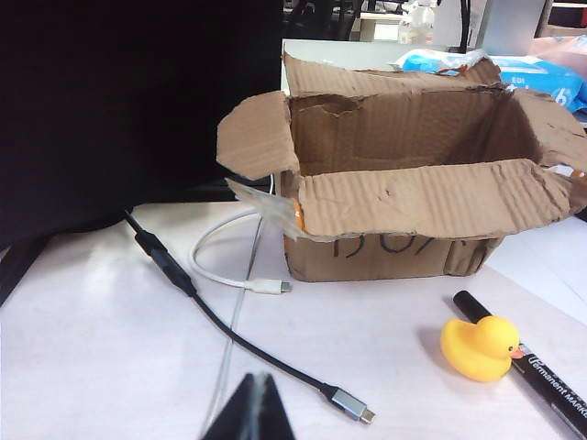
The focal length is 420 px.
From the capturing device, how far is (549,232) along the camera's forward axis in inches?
18.89

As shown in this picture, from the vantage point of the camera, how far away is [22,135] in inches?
11.79

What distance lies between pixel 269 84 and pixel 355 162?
5.13 inches

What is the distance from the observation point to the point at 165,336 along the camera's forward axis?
0.308 meters

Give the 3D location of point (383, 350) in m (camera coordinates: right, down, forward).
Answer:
(0.061, 0.096, 0.309)

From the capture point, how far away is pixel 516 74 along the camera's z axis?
1.458 ft

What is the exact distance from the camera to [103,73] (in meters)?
0.320

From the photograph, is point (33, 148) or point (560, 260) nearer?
point (33, 148)

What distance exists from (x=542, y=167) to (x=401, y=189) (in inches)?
4.21

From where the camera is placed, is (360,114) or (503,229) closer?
(503,229)

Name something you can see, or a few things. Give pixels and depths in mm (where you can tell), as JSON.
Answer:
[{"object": "yellow duck", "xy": [478, 346], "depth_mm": 279}, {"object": "black marker", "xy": [532, 367], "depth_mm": 284}, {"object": "white cable", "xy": [265, 285]}, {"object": "paper box", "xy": [414, 196], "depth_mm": 265}, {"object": "black USB cable", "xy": [348, 403]}]

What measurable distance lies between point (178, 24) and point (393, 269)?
0.274 meters

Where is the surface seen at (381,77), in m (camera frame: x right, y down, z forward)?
(0.072, -0.129, 0.374)

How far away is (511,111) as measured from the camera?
0.356 m

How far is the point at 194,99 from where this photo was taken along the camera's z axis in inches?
15.16

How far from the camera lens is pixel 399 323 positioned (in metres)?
0.334

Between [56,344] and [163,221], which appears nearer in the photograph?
[56,344]

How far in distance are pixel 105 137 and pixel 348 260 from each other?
0.740 ft
